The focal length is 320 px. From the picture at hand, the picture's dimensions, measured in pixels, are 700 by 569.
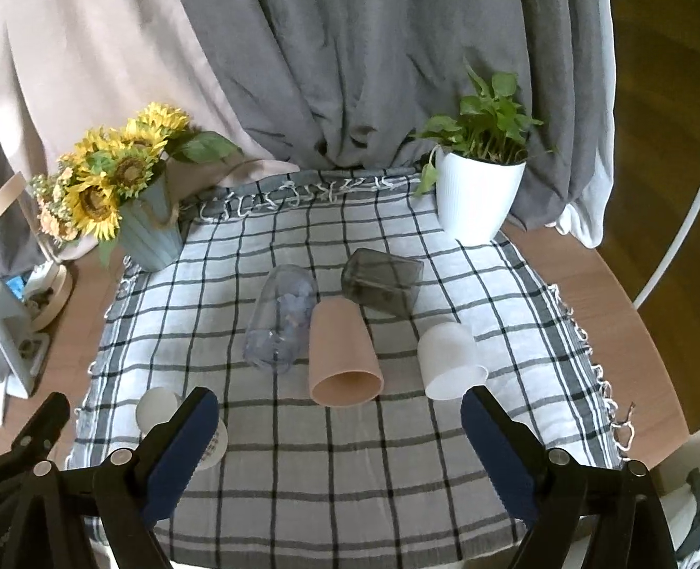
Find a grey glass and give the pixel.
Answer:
(382, 280)

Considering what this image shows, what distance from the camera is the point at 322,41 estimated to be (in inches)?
15.80

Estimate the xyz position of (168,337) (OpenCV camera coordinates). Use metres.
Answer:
(-0.260, 0.074, 0.402)

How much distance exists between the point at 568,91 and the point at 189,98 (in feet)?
1.98

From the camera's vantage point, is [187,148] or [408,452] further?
[187,148]

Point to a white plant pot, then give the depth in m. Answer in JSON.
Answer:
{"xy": [477, 196], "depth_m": 0.422}

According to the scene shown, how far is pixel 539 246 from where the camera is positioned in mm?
499

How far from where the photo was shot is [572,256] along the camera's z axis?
0.48 meters

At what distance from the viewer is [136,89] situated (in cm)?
39.9

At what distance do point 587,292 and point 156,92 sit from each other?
2.619 feet

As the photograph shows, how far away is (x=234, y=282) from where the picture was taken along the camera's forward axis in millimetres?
469

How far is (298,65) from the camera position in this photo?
1.374 ft

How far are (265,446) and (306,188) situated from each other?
45.5 centimetres

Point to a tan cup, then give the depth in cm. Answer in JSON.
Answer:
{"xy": [343, 362], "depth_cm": 29.3}

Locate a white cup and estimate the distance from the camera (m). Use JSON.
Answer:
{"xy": [449, 362], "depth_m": 0.292}

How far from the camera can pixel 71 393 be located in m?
0.34

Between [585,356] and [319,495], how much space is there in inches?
14.58

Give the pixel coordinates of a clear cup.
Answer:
(283, 318)

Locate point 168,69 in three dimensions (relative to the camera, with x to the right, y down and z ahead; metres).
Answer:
(-0.295, -0.364, 0.379)

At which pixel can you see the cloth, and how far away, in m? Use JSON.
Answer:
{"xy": [335, 463], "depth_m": 0.287}

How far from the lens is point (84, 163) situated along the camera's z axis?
0.957ft

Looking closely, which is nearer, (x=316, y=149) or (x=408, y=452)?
(x=408, y=452)

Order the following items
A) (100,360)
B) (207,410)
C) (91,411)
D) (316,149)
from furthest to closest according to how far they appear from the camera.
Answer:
(316,149) → (100,360) → (91,411) → (207,410)
